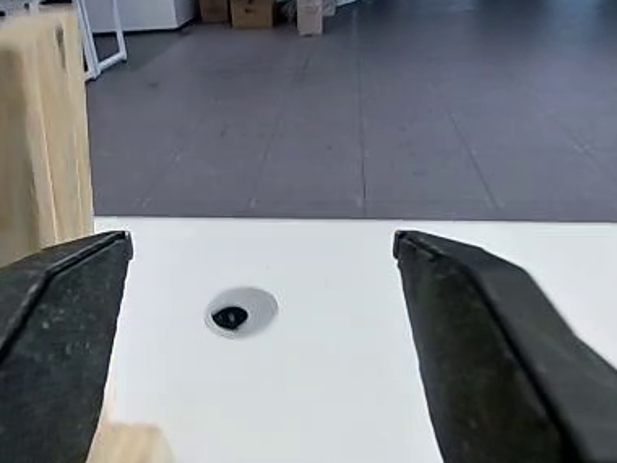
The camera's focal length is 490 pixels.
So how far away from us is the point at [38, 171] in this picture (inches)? 5.2 inches
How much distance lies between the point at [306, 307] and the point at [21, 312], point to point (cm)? 33.3 centimeters
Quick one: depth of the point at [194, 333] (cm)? 36.9 centimeters
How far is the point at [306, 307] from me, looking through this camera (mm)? 389 millimeters
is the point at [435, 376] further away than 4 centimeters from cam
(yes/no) yes
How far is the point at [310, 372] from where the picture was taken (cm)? 33.6 centimeters
